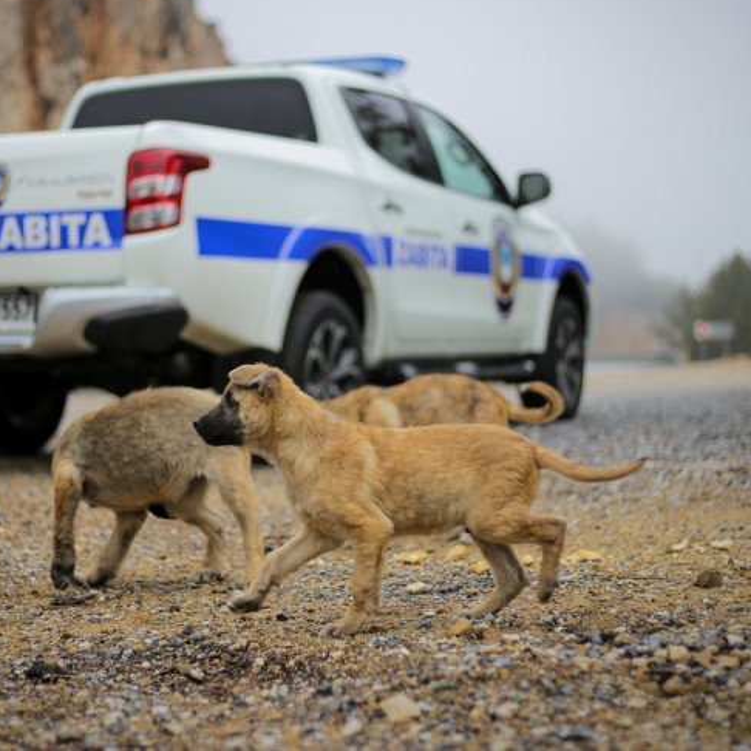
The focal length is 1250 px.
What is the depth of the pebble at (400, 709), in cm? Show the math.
Edge pixels: (380, 707), (421, 707)
True size ≈ 10.6 cm
Size in pixels = 421 − 380 = 41 px
Depth = focal length × true size / size in pixels = 1250 × 10.6 / 41 = 323.2 cm
